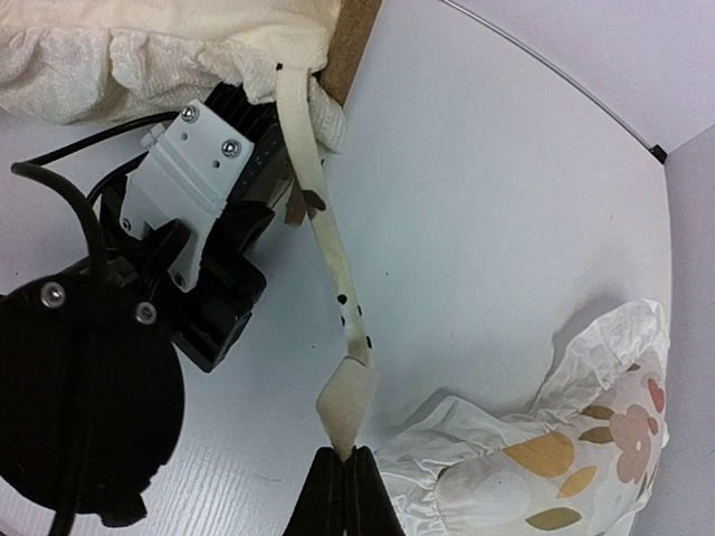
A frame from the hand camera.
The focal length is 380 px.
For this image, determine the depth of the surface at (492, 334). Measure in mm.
288
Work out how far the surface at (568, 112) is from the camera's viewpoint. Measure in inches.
16.3
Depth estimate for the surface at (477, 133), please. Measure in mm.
350
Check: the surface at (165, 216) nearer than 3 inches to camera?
No
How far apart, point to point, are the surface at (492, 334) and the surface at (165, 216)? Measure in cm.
24.8
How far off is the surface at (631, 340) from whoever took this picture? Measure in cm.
26.0
